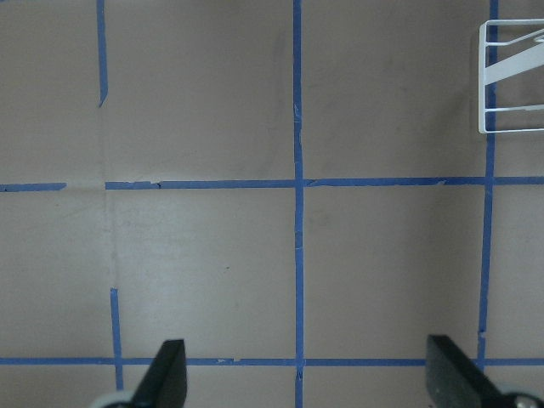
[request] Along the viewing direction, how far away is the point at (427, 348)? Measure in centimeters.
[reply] 14.3 cm
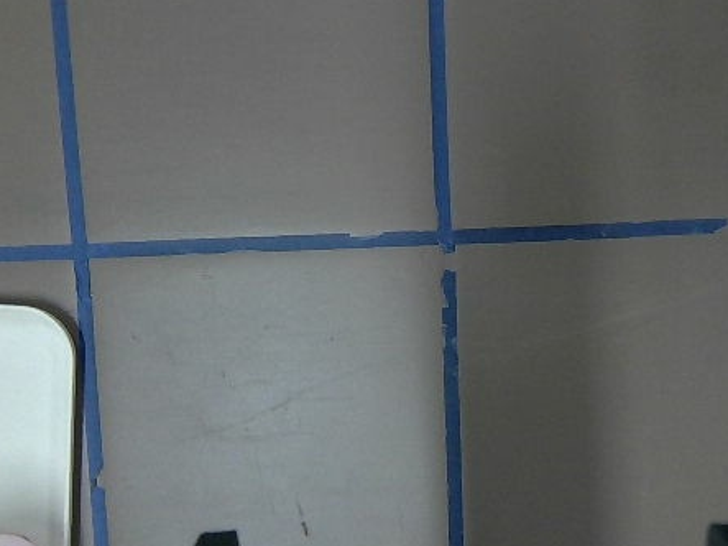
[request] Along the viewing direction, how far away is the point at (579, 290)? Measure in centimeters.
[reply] 50.0 cm
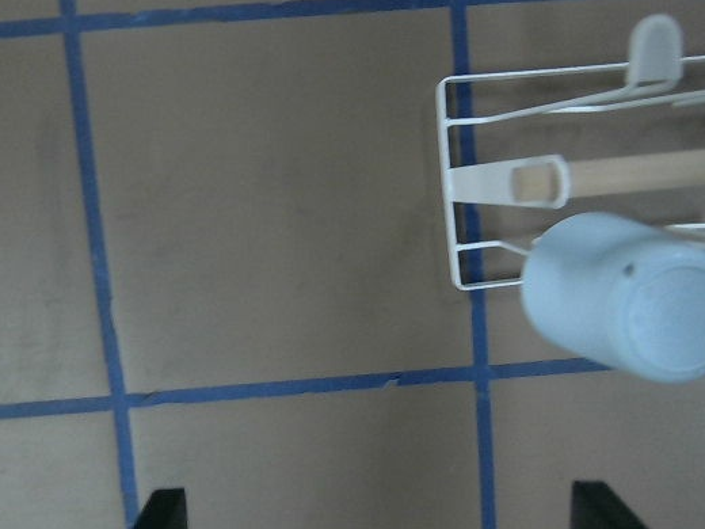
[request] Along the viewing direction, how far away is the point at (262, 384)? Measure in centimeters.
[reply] 41.3 cm
